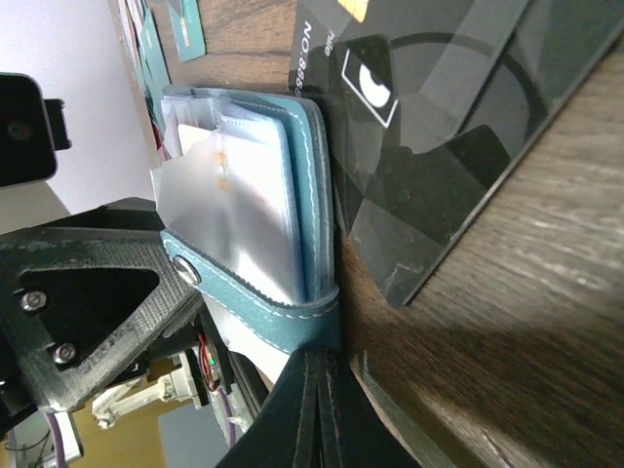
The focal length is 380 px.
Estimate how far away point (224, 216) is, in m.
0.104
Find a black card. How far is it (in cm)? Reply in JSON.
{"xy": [440, 146], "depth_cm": 5.1}
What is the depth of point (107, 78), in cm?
56.8
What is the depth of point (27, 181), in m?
0.159
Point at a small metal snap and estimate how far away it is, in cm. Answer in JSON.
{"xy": [185, 273], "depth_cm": 11.2}
